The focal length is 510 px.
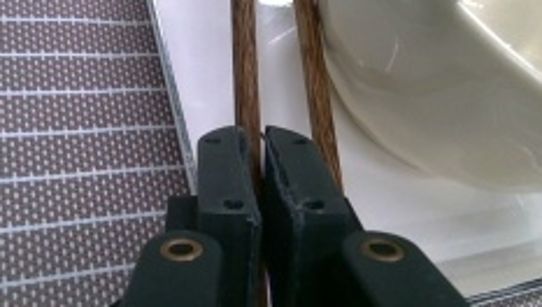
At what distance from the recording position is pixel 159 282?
62mm

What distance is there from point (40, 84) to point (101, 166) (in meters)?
0.03

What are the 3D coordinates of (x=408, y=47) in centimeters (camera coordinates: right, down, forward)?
(3.1, -2.4, 12.0)

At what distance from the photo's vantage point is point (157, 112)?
0.14 meters

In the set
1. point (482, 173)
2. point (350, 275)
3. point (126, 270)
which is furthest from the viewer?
point (482, 173)

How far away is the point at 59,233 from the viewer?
117 mm

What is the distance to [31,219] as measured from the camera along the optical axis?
0.377 ft

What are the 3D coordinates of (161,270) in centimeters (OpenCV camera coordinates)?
(-1.4, 1.5, 6.4)

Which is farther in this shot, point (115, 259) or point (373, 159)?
point (373, 159)

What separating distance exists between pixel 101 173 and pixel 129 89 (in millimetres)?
29

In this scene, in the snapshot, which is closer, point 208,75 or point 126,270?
point 126,270

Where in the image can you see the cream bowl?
[510, 38]

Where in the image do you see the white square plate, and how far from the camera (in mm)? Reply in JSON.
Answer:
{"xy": [208, 1], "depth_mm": 172}

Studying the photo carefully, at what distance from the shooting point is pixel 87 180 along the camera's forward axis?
12.6 cm

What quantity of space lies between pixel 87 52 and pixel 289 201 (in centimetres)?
9.3

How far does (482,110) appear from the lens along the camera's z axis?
11.9 cm

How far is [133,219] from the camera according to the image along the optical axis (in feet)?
0.41

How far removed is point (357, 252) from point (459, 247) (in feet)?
0.36

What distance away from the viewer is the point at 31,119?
0.414ft
